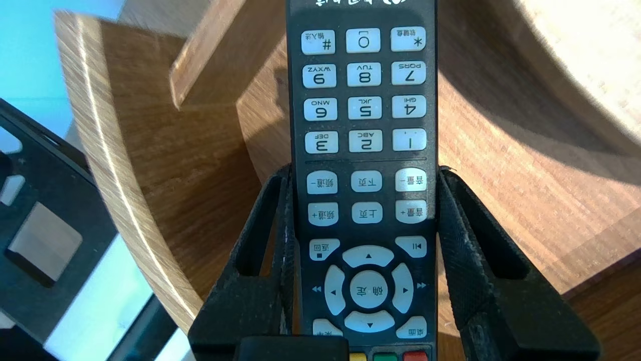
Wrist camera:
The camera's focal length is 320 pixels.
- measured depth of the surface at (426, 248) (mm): 100
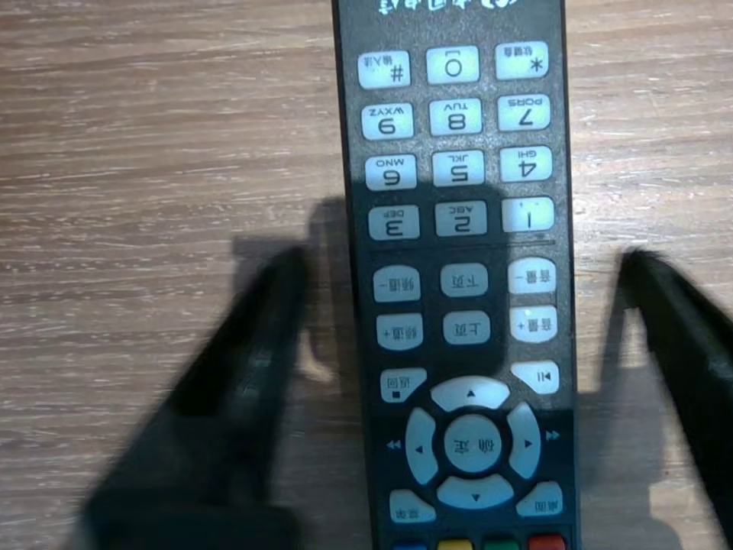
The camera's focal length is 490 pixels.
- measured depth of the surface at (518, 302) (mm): 105
